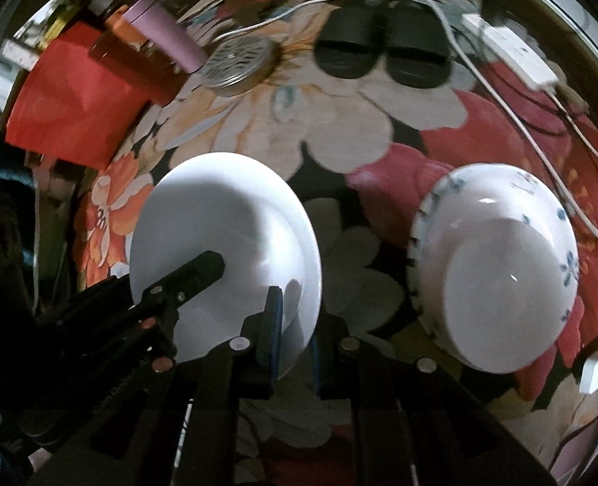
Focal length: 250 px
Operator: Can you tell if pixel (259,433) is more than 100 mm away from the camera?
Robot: yes
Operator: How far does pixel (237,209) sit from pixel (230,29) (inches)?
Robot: It comes to 21.4 in.
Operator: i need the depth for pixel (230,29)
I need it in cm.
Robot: That's 39.4 cm.
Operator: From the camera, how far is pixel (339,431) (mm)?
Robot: It's about 225 mm away.
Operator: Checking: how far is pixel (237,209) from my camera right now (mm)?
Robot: That's 140 mm.
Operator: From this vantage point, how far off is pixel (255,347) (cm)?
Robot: I'd estimate 7.9 cm.
